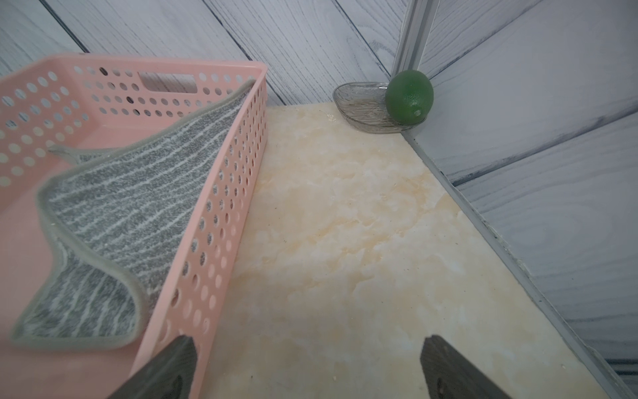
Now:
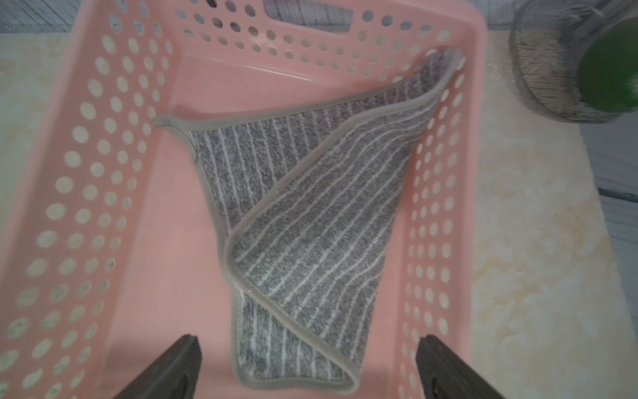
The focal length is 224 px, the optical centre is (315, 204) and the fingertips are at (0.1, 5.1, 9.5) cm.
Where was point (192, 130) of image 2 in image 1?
[80, 155]
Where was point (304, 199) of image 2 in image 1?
[141, 170]
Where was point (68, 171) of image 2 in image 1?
out of view
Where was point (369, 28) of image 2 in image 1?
[206, 84]
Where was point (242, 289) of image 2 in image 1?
[62, 245]
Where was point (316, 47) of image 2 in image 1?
[182, 103]
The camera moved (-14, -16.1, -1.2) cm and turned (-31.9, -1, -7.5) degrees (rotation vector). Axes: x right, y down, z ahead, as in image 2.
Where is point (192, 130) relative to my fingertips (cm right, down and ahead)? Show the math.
Match in image 1: (80, 155)
Lens distortion: small
Corrected for the turn = (80, 155) rotated by (31.9, 1, 7.5) degrees = (13, -61)
Disparity in y = -61 - 130 = -191 px
Pixels from centre = -61 - 204 = -265 px
Depth = (focal length * move down - pixels from centre * move ahead) / disparity = (224 * (-16.1) - (-265) * (-1.2)) / (-191) = (-3606.4 - 318) / (-191) = -3924.4 / (-191) = 20.5 cm
Right of the camera ~ -11.3 cm
Down from the camera ~ -6.4 cm
Offset = (right, down, depth) - fingertips = (-11.3, -6.4, 20.5) - (0.1, 5.1, 9.5) = (-11.4, -11.5, 11.0) cm
Is that point where the fingertips would close? no
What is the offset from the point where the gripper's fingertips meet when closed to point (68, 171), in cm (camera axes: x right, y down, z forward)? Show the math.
Match in image 1: out of view, so can't triangulate
Depth by eye ~ 13.6 cm
Right of the camera = (x - centre x) * depth / focal length = (68 - 315) * 13.6 / 224 = -15.0 cm
Down from the camera = (y - centre y) * depth / focal length = (171 - 204) * 13.6 / 224 = -2.0 cm
Offset = (right, down, depth) - fingertips = (-15.0, -2.0, 13.6) - (0.1, 5.1, 9.5) = (-15.1, -7.1, 4.1) cm
Is that point where the fingertips would close? no
